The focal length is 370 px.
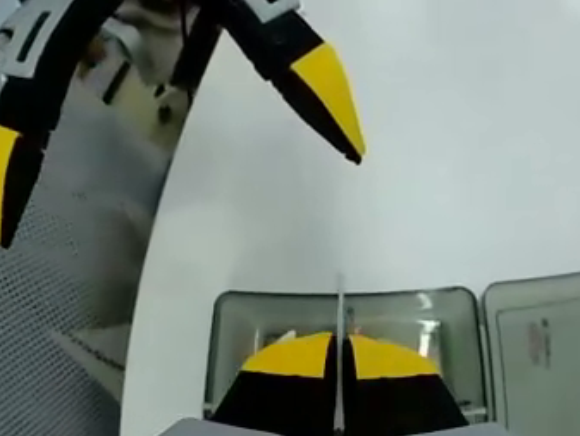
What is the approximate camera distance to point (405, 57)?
289mm

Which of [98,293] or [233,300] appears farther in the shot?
[98,293]

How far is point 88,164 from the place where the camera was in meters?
0.23

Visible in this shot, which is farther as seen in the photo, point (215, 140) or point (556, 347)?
point (215, 140)

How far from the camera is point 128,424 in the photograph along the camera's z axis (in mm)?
185

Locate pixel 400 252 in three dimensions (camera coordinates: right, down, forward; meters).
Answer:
(0.064, 0.021, 0.206)

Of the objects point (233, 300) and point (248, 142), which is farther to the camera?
point (248, 142)

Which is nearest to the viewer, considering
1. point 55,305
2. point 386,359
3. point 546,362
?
point 386,359

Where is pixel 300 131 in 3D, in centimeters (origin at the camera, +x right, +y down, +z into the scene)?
(0.7, -6.5, 26.9)

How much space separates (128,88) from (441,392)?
1924 mm

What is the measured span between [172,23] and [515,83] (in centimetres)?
83.3

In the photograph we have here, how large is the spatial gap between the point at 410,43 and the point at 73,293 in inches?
13.70

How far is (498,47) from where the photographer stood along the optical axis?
10.82 inches

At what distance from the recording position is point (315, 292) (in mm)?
205

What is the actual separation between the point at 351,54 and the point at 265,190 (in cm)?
15.9

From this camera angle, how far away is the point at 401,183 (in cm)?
22.9

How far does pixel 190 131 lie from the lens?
29.6 centimetres

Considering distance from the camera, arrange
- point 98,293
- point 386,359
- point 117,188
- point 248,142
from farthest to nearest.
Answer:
point 248,142
point 117,188
point 98,293
point 386,359

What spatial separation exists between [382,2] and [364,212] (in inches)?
10.63

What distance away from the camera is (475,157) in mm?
225

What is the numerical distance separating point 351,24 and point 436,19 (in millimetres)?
90

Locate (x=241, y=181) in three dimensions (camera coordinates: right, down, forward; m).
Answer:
(-0.035, -0.025, 0.257)

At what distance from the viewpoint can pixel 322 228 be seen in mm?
226
